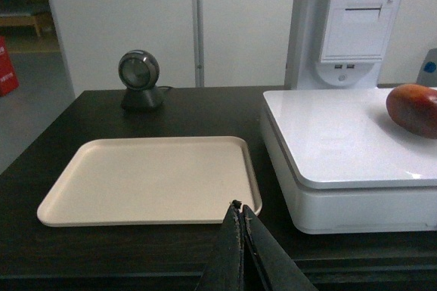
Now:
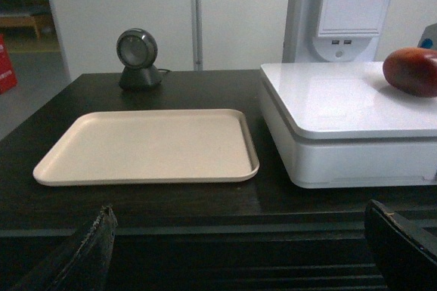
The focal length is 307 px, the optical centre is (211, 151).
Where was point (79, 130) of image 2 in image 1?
[82, 161]
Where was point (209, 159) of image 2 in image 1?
[211, 196]
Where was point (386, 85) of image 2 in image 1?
[389, 120]
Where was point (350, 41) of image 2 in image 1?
[353, 66]
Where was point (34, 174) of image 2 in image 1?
[38, 213]
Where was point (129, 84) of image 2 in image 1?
[131, 105]
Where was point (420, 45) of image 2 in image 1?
[424, 69]
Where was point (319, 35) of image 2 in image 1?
[322, 60]
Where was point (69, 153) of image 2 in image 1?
[73, 188]
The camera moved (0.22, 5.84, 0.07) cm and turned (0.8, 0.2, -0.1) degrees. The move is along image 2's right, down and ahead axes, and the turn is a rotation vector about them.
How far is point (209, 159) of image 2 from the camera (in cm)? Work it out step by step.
Same point in image 1: (211, 196)
Lens distortion: small
Without the rotation = (211, 196) rotated by (-0.8, -0.2, 0.1) degrees = (210, 200)
Shift in y = 200 − 159 = 41 px
Pixels from centre = 200 − 151 = 49 px
Depth = (focal length × move down − pixels from centre × move ahead) ÷ shift = (307 × 5.84 − 49 × 0.07) ÷ 41 = (1792.88 − 3.43) ÷ 41 = 1789.45 ÷ 41 = 43.6 cm
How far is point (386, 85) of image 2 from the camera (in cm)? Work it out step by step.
Same point in image 1: (389, 120)
Lens distortion: small
Without the rotation = (389, 120) rotated by (-0.8, -0.2, 0.1) degrees = (387, 125)
Shift in y = 125 − 85 = 40 px
Pixels from centre = 125 − 151 = -26 px
Depth = (focal length × move down − pixels from centre × move ahead) ÷ shift = (307 × 5.84 − (-26) × 0.07) ÷ 40 = (1792.88 − (-1.82)) ÷ 40 = 1794.7 ÷ 40 = 44.9 cm
